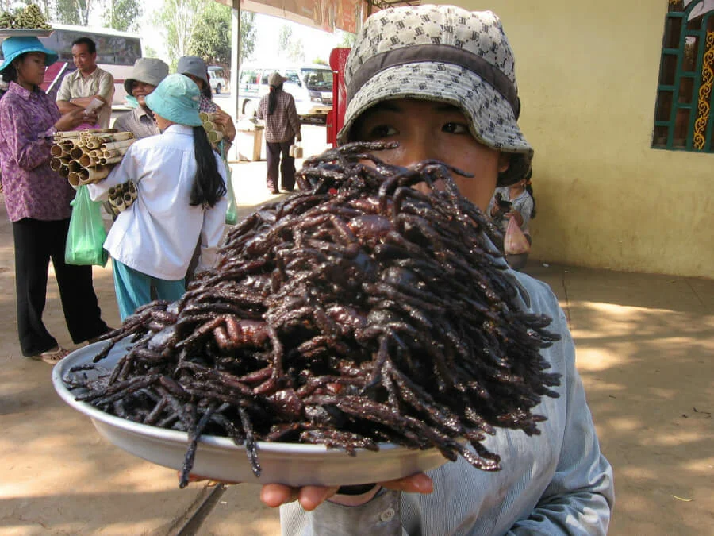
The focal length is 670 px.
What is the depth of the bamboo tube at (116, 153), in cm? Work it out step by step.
Opposite edges: (102, 151), (126, 150)
True size: about 12.4 cm
Apparent size = sqrt((126 - 102)^2 + (151 - 150)^2) = 24 px
Distance from the camera = focal length * true size / apparent size = 670 * 12.4 / 24 = 346.2 cm
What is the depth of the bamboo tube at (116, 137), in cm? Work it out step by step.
Opposite edges: (99, 138), (133, 134)
True size: about 18.0 cm
Apparent size = sqrt((133 - 99)^2 + (138 - 134)^2) = 34 px
Distance from the camera = focal length * true size / apparent size = 670 * 18.0 / 34 = 354.7 cm
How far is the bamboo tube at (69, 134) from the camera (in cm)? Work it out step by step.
Opposite edges: (53, 135), (82, 133)
True size: about 13.3 cm
Apparent size = sqrt((82 - 53)^2 + (135 - 133)^2) = 29 px
Distance from the camera = focal length * true size / apparent size = 670 * 13.3 / 29 = 307.3 cm
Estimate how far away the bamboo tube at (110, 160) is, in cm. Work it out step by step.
Opposite edges: (99, 163), (123, 157)
True size: about 12.4 cm
Apparent size = sqrt((123 - 99)^2 + (163 - 157)^2) = 25 px
Distance from the camera = focal length * true size / apparent size = 670 * 12.4 / 25 = 332.3 cm
